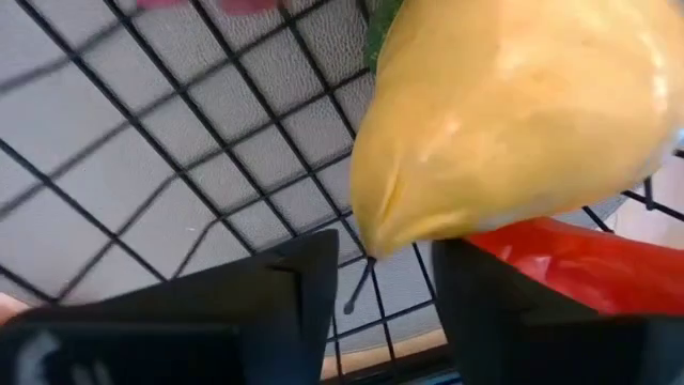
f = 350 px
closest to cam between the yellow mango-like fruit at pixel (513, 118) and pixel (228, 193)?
the yellow mango-like fruit at pixel (513, 118)
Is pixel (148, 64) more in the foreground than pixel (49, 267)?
yes
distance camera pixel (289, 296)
60 mm
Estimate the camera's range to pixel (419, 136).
84 mm
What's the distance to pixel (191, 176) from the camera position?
155 mm
